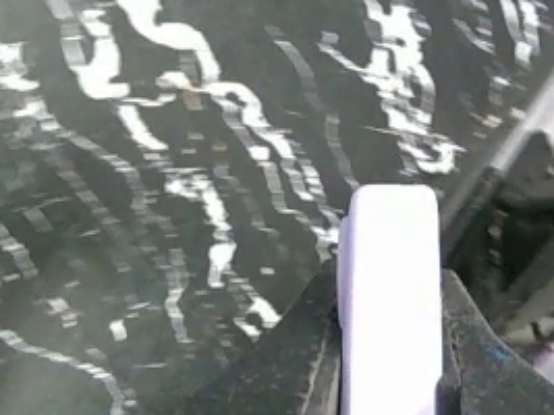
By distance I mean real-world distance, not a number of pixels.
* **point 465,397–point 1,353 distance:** 276 millimeters
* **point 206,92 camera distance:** 398 millimeters
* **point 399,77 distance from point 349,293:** 407 millimeters
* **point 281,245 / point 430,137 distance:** 146 millimeters
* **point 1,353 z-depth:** 328 millimeters
